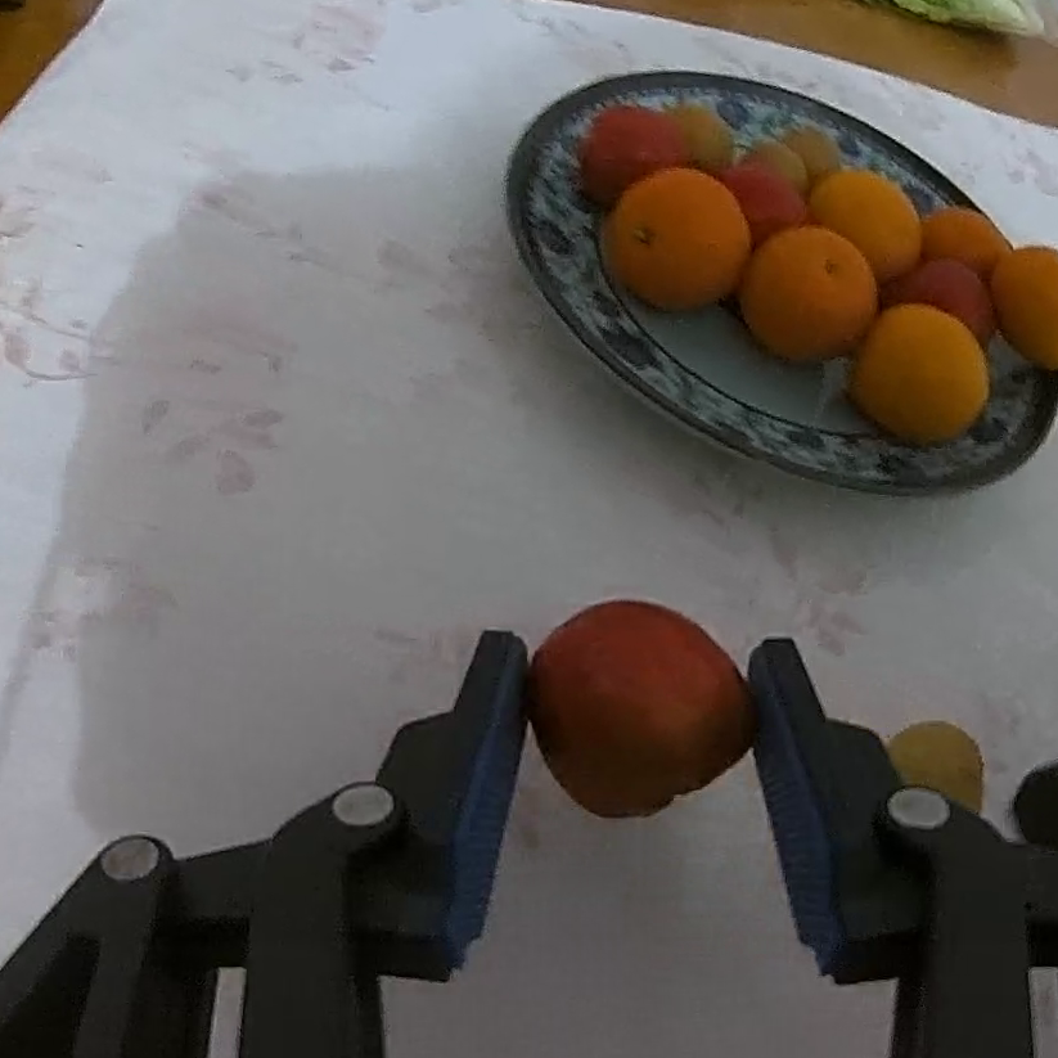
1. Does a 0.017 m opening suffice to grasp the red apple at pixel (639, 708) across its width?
no
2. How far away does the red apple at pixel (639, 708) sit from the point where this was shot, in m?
0.103
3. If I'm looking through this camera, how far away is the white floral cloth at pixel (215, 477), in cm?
15.1
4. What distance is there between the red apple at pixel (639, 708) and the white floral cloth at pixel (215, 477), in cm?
10.6
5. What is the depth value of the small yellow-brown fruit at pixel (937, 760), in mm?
136
